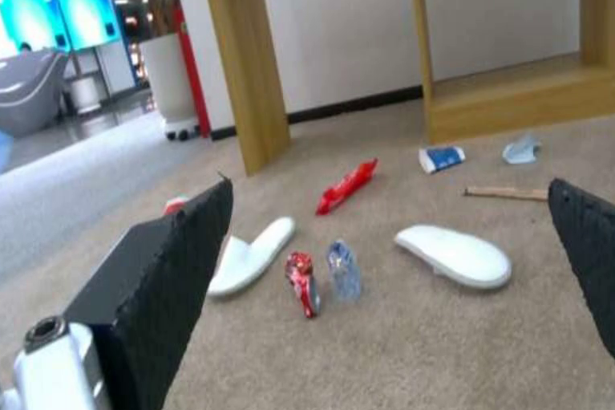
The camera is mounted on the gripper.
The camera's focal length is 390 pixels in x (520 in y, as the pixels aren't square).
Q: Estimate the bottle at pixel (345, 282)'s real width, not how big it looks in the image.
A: The true width of the bottle at pixel (345, 282) is 5.8 cm.
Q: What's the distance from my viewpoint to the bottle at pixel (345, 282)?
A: The camera is separated from the bottle at pixel (345, 282) by 68.9 cm.
